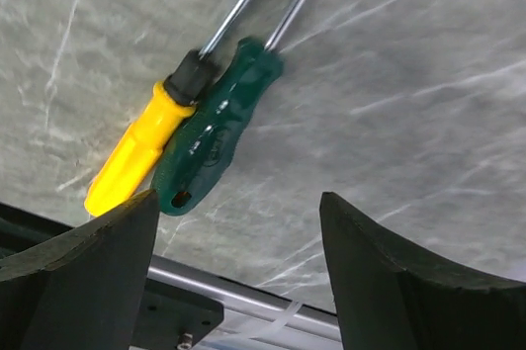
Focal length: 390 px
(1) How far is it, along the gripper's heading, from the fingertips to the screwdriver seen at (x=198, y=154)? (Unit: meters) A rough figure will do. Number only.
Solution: 0.02
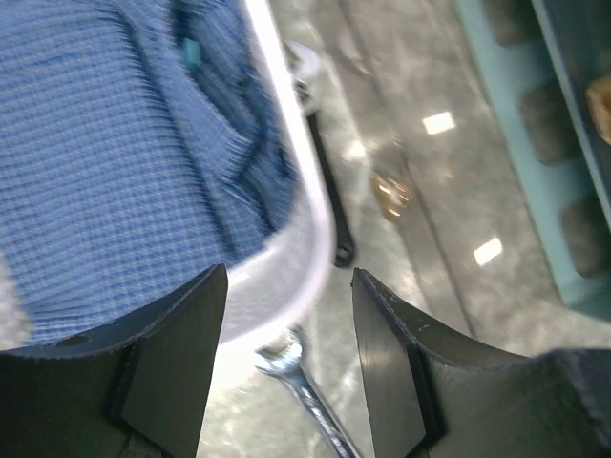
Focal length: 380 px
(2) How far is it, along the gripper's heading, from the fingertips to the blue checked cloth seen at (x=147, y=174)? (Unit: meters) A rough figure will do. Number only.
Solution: 0.11
